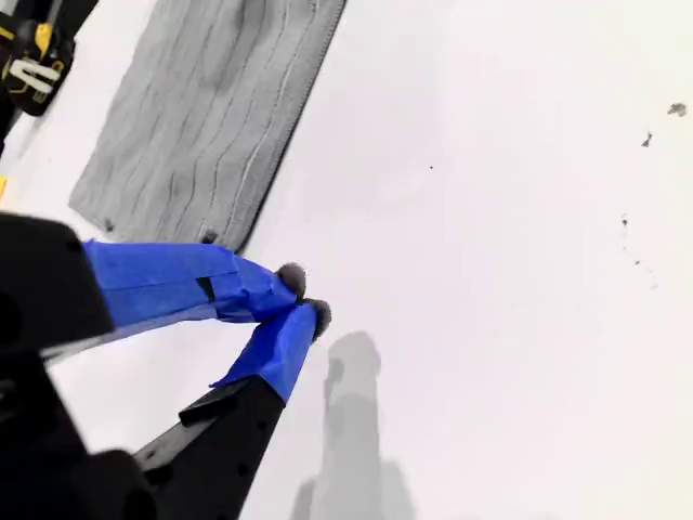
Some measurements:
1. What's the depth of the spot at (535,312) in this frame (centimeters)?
Looks like 12.8 centimeters.
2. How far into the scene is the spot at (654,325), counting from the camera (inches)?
Looks like 4.3 inches.
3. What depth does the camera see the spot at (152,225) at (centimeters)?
The spot at (152,225) sits about 31.1 centimeters away.
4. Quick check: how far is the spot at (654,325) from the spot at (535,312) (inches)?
It comes to 1.1 inches.
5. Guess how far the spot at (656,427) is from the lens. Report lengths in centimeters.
It's roughly 10.3 centimeters from the lens.
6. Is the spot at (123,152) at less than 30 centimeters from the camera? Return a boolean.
false
